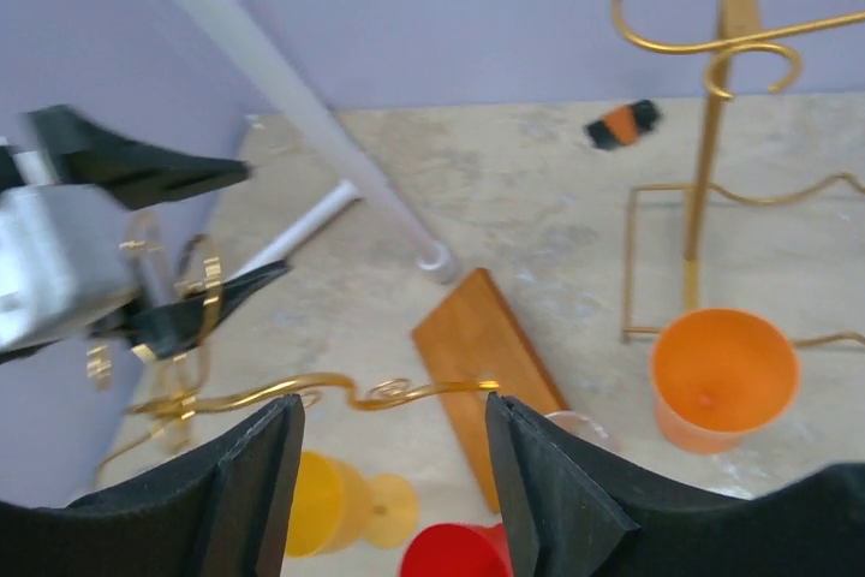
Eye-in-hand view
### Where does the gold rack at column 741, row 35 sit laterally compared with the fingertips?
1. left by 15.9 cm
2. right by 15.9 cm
2. right by 15.9 cm

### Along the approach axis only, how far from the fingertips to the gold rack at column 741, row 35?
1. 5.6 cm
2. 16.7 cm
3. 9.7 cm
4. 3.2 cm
2. 16.7 cm

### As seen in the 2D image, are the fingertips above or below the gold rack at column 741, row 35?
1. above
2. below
2. below

